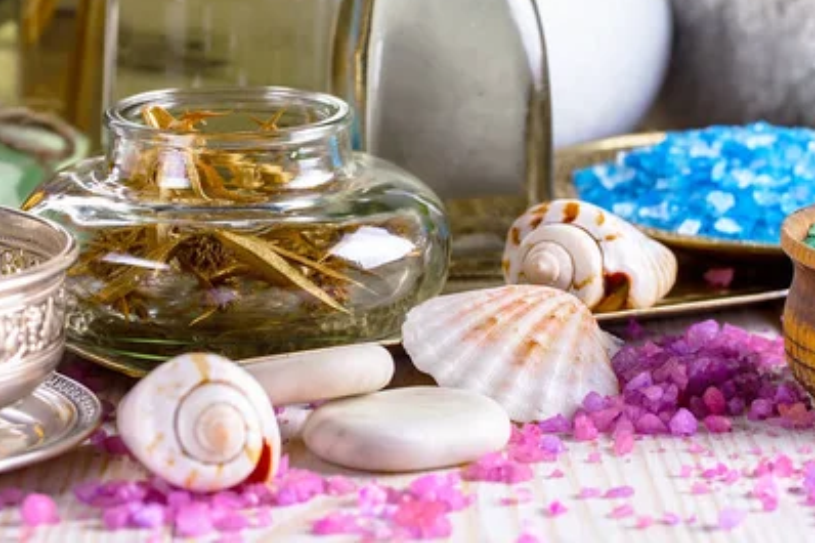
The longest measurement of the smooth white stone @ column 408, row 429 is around 46 millimeters.
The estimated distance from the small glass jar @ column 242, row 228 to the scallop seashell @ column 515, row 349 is 71 millimeters.
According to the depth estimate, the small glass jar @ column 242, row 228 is 707 millimeters from the camera.
